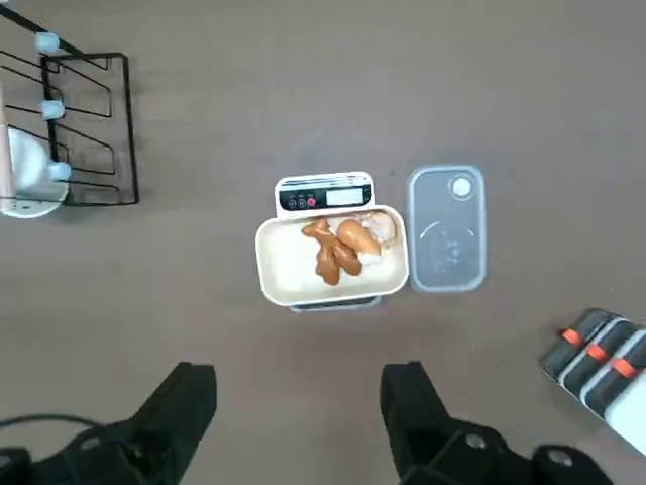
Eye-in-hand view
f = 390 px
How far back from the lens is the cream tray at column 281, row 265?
57 cm

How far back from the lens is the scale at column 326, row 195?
58 cm

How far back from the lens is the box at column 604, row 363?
52 cm

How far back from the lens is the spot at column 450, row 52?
57 cm

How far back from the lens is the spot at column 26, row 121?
61 cm

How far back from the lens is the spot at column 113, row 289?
63 cm

